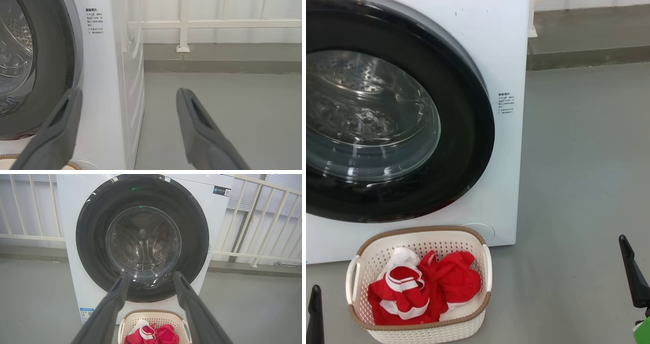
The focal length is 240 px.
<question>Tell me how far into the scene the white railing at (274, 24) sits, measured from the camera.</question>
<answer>~125.0 cm</answer>
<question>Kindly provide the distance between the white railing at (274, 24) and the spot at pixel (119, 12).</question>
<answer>~107.4 cm</answer>
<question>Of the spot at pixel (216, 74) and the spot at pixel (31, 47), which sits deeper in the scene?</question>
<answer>the spot at pixel (216, 74)</answer>
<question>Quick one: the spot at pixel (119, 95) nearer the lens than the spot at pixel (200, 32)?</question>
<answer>yep</answer>
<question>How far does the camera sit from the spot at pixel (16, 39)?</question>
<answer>~46.7 cm</answer>
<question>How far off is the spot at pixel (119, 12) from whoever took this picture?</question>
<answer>~43.3 cm</answer>
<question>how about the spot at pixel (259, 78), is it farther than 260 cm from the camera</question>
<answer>nope</answer>
